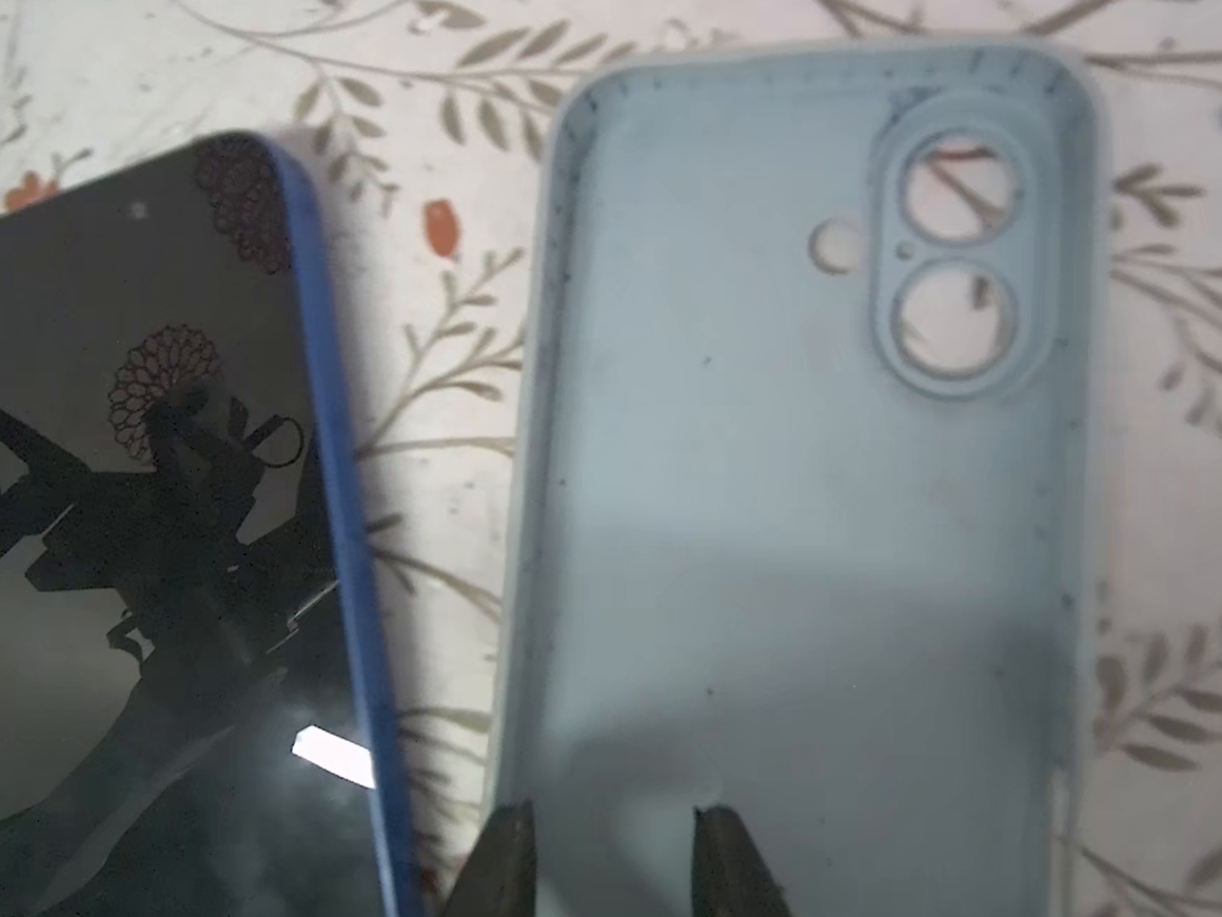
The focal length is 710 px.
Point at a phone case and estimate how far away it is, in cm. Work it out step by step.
Pixel: (802, 567)
Opposite edges: (514, 558), (1091, 580)
Span in pixels = sqrt((1091 - 514)^2 + (580 - 558)^2) = 577 px
True span ≈ 7.9 cm
Depth = focal length * true span / span in pixels = 710 * 7.9 / 577 = 9.7 cm
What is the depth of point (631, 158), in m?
0.110
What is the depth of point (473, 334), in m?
0.113
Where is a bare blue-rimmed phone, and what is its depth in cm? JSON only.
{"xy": [204, 879], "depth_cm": 10.6}
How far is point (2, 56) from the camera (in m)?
0.138
